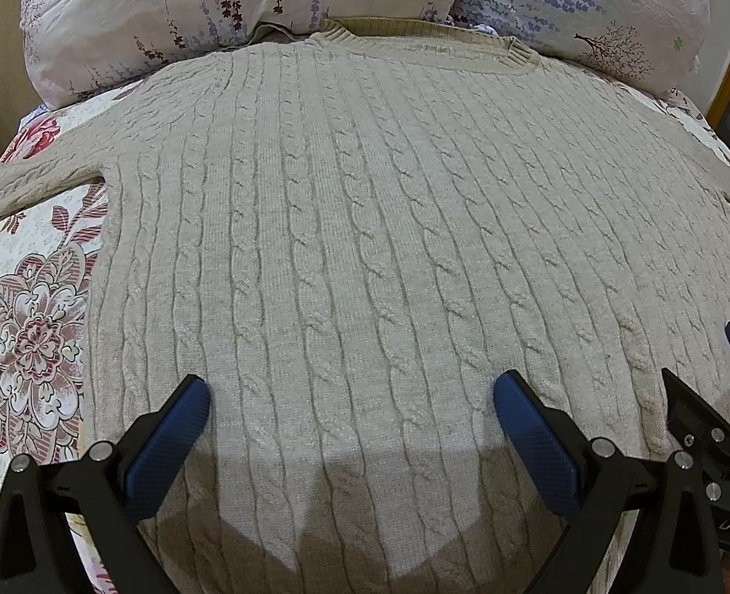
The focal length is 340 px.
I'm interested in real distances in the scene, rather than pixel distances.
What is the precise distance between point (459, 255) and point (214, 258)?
0.106 meters

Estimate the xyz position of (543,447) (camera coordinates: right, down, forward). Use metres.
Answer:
(0.050, 0.042, 0.079)

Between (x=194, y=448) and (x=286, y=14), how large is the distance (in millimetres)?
353

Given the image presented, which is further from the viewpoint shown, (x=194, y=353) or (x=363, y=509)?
(x=194, y=353)

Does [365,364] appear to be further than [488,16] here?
No

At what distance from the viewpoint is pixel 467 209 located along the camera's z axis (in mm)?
156

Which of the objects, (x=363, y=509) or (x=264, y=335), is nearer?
(x=363, y=509)

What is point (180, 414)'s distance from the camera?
88 millimetres

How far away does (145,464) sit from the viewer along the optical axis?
6.5cm

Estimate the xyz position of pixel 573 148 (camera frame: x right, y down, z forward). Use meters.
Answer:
(0.148, -0.102, 0.191)

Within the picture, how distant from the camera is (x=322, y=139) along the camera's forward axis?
0.591 ft

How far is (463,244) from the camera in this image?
145 millimetres

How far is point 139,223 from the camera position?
147 mm

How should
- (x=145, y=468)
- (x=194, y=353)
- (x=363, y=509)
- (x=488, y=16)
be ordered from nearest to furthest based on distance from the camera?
(x=145, y=468), (x=363, y=509), (x=194, y=353), (x=488, y=16)

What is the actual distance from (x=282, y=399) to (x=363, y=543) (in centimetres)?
5.6

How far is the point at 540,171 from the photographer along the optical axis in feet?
0.573

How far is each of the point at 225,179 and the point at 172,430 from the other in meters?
0.130

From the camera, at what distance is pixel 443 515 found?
0.093m

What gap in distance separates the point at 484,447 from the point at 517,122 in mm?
209

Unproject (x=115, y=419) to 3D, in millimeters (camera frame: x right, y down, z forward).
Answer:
(-96, 49, 100)

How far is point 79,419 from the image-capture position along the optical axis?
0.326 feet

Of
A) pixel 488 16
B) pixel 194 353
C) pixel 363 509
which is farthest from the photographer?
pixel 488 16

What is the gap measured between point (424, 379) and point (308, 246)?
7.2 cm
